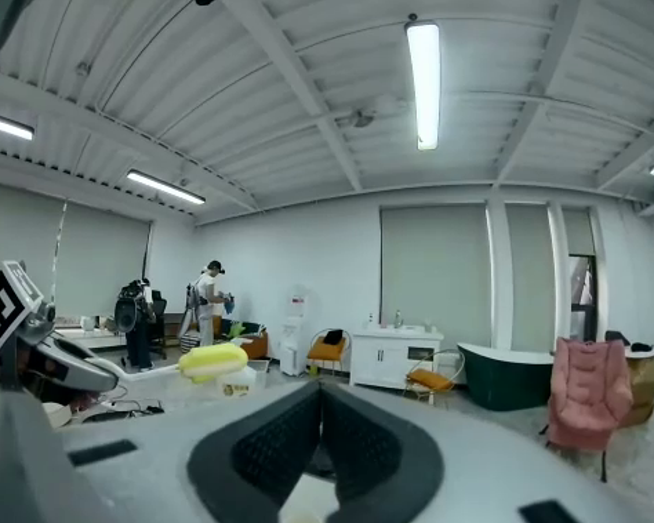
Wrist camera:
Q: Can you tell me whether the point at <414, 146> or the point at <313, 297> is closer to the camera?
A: The point at <414, 146>.
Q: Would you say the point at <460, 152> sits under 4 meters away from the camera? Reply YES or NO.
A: YES.
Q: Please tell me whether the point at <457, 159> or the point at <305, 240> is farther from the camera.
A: The point at <305, 240>.
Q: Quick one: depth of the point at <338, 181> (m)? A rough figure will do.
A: 3.0 meters.
